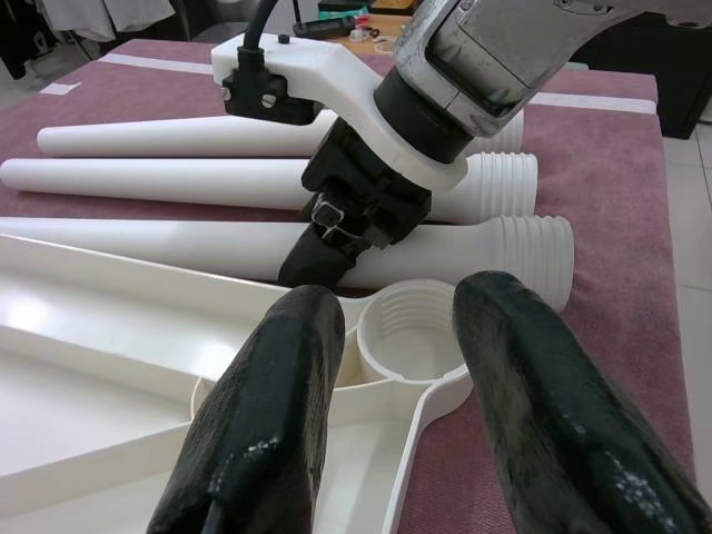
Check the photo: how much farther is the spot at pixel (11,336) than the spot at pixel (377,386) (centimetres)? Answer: 6.5 centimeters
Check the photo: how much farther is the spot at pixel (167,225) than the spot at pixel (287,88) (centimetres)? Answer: 10.0 centimeters
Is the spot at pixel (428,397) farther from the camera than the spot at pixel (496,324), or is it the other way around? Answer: the spot at pixel (428,397)
